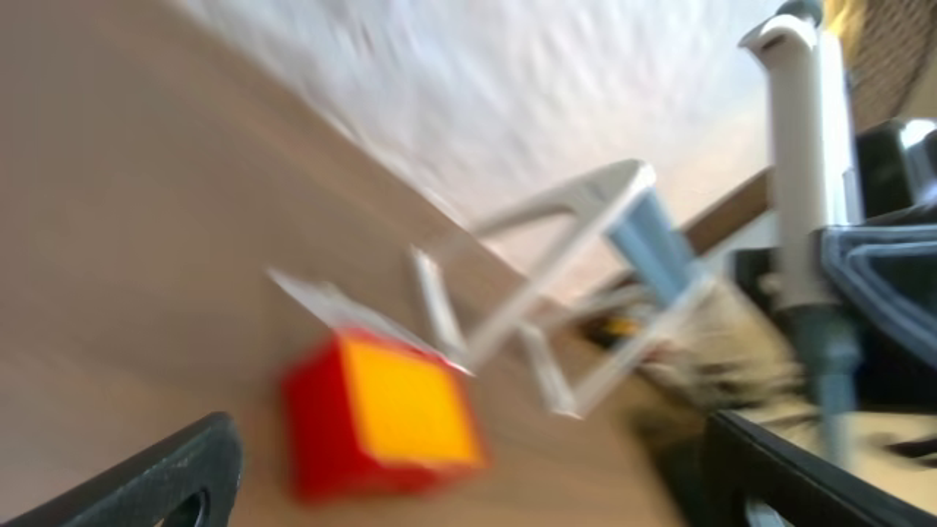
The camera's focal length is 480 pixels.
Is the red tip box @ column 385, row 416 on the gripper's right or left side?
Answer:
Left.
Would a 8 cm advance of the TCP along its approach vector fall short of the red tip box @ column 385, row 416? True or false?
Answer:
True.
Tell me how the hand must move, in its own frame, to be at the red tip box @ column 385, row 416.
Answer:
Left: 5.2 cm; down: 13.1 cm; forward: 13.7 cm.
